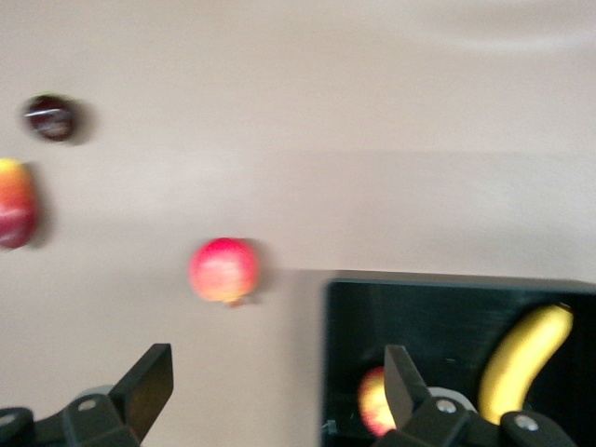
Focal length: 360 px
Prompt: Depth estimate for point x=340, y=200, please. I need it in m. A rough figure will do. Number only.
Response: 0.46

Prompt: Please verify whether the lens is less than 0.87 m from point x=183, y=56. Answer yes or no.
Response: yes

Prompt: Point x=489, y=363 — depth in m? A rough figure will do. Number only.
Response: 0.45

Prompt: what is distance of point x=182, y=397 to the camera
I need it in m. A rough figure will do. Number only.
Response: 0.50

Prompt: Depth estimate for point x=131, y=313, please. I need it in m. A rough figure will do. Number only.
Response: 0.50

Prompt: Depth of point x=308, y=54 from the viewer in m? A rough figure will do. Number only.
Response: 0.45

